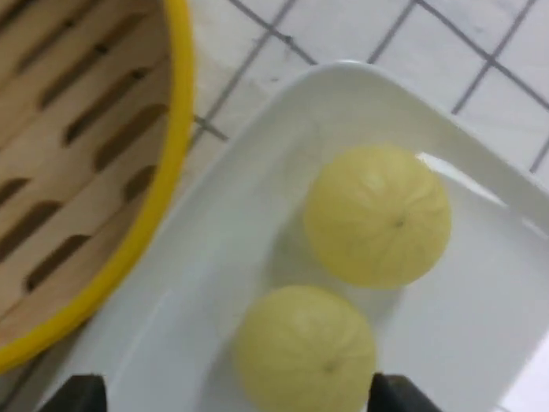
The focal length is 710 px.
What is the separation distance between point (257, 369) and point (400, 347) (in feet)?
0.225

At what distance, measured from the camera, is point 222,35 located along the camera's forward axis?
0.291 metres

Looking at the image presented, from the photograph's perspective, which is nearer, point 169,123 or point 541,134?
point 169,123

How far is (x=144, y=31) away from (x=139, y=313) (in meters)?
0.107

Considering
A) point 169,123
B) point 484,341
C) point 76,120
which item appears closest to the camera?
point 169,123

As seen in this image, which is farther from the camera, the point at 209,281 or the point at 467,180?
the point at 467,180

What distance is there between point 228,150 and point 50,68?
0.076 m

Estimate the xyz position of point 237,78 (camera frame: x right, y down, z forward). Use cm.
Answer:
(-1.5, -5.2, 29.1)

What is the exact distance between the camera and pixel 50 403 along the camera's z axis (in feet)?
0.326

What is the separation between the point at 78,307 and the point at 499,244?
17.4cm

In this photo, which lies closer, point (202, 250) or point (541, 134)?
point (202, 250)

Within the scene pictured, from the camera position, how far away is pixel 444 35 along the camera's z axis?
1.011ft

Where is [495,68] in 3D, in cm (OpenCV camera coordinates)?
(9.2, -5.7, 31.2)

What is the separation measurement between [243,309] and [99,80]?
0.103 meters

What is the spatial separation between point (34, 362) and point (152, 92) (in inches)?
4.58

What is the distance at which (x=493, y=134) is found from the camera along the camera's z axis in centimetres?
31.0

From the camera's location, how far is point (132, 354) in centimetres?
27.1

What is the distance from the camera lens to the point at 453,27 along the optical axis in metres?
0.309

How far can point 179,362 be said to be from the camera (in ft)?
0.895

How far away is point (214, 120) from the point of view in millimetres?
289

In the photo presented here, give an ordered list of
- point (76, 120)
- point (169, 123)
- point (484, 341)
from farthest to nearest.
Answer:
point (484, 341) → point (76, 120) → point (169, 123)

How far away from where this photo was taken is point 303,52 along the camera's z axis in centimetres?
29.7

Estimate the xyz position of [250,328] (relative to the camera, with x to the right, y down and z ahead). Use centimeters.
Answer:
(-0.9, 4.6, 26.5)
